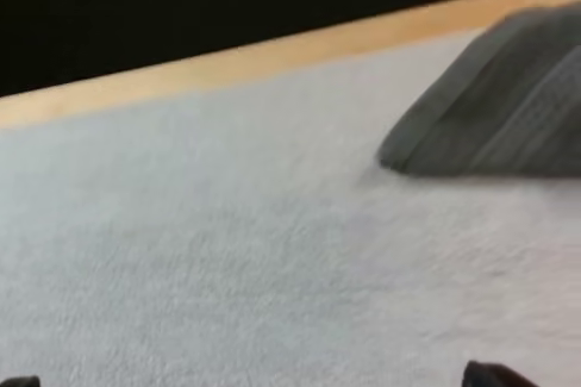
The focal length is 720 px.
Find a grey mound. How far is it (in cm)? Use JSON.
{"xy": [504, 101], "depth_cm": 40.4}
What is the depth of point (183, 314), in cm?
47.1
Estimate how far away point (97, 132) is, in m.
0.63
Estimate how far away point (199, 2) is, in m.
0.76
